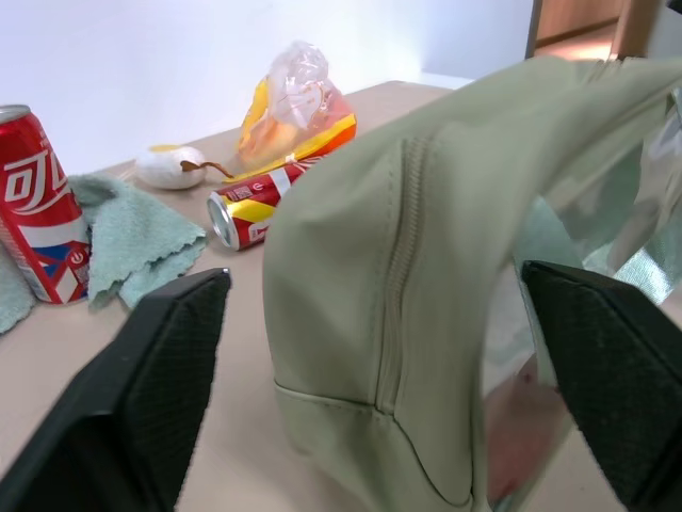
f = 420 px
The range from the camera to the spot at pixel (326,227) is 0.11 meters.
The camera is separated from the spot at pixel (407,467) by 0.13 meters.
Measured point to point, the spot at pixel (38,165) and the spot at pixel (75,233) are 0.05 meters apart.
